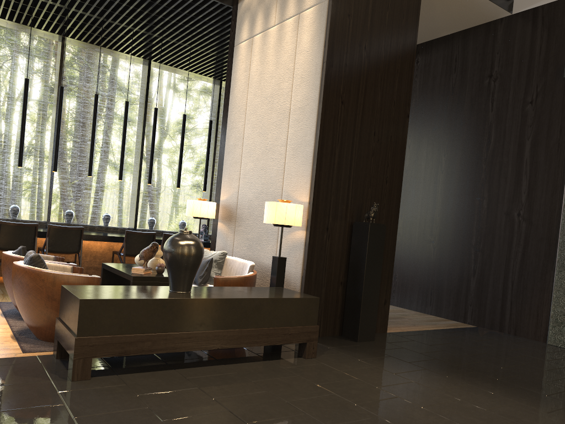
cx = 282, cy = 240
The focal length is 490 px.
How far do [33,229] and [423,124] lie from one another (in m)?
5.82

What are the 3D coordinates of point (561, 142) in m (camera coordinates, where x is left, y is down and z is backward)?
(-3.34, -1.18, -5.85)

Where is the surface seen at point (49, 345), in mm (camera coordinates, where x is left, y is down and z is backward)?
(1805, 810, -3792)

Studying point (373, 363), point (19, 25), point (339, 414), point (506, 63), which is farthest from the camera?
point (19, 25)

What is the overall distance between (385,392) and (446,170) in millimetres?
4604

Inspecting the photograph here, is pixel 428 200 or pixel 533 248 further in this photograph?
pixel 428 200

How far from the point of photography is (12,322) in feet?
14.4

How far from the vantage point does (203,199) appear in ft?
20.5

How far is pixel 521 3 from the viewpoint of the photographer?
638 centimetres

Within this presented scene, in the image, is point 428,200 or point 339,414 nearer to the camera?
point 339,414

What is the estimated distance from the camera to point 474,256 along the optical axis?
670 cm

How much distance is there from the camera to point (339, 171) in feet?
16.3

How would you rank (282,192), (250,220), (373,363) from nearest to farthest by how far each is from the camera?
1. (373,363)
2. (282,192)
3. (250,220)

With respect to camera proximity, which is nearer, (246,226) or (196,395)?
(196,395)

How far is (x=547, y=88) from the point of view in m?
6.04

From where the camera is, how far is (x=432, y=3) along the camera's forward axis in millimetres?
6375

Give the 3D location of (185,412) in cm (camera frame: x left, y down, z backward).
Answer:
(54, 96, -273)

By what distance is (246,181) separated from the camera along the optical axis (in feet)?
19.5

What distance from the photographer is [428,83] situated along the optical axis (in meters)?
7.54

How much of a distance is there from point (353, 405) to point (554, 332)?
3.81m

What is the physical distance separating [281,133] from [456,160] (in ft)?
9.89

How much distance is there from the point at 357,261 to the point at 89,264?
15.1 ft

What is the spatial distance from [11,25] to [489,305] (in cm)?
850
